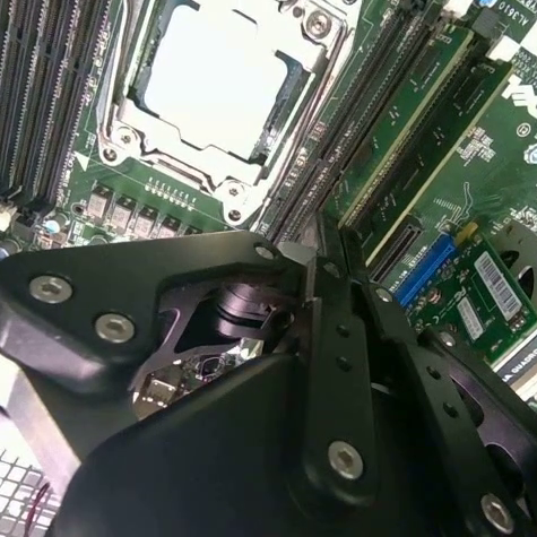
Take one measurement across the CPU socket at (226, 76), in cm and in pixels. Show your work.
True size: about 7.3 cm
Opposite edges: (123, 25), (312, 118)
Apparent size = sqrt((312 - 123)^2 + (118 - 25)^2) = 211 px
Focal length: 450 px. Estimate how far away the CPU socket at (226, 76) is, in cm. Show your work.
Depth = focal length * true size / apparent size = 450 * 7.3 / 211 = 15.6 cm
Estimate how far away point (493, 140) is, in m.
0.174
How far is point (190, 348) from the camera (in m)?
0.102
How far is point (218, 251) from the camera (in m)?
0.106
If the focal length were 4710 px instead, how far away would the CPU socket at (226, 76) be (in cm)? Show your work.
Depth = focal length * true size / apparent size = 4710 * 7.3 / 211 = 163.0 cm
